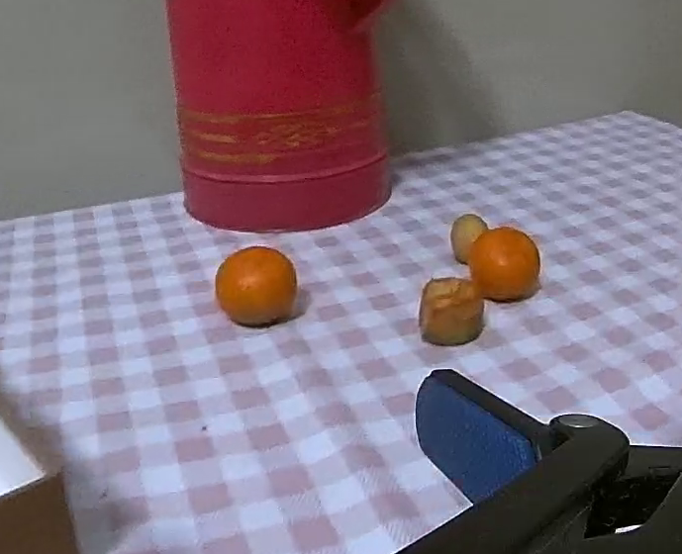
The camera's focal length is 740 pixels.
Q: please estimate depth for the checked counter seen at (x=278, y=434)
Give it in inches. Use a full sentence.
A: The distance between the camera and the checked counter seen at (x=278, y=434) comes out to 11 inches.
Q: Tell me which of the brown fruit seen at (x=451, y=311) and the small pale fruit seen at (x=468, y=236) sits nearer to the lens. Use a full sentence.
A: For the brown fruit seen at (x=451, y=311) versus the small pale fruit seen at (x=468, y=236), closer to the camera is the brown fruit.
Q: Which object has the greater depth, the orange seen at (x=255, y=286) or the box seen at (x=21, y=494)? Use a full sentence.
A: Between the orange seen at (x=255, y=286) and the box seen at (x=21, y=494), the one lying at greater depth is the orange.
